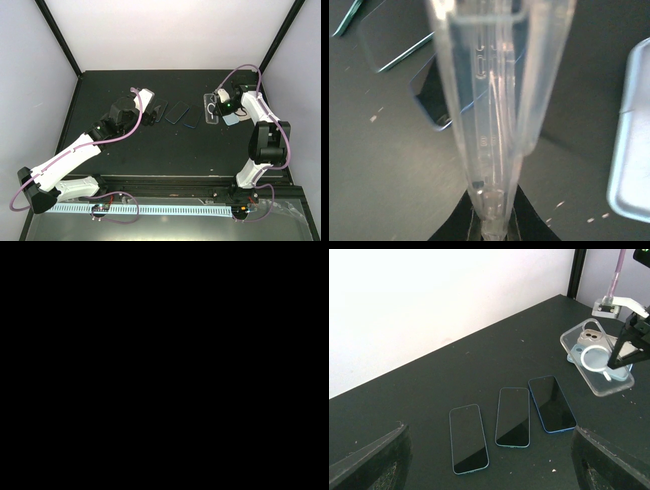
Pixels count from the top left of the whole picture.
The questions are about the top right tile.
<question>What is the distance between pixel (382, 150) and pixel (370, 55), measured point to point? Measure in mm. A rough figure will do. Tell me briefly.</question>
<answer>Around 123 millimetres.</answer>
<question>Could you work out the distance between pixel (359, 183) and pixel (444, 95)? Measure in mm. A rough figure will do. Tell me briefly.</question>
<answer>That's roughly 183 millimetres.</answer>
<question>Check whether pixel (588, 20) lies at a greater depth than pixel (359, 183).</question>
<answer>Nope</answer>
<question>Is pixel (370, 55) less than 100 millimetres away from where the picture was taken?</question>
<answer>Nope</answer>
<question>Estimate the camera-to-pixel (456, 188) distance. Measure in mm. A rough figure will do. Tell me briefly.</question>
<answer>The depth is 226 millimetres.</answer>
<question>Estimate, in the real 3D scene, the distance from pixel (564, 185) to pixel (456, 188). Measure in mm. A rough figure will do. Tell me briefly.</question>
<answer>Best guess: 118 millimetres.</answer>
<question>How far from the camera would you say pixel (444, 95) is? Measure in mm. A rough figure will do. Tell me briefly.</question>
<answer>Pixel (444, 95) sits about 217 millimetres away.</answer>
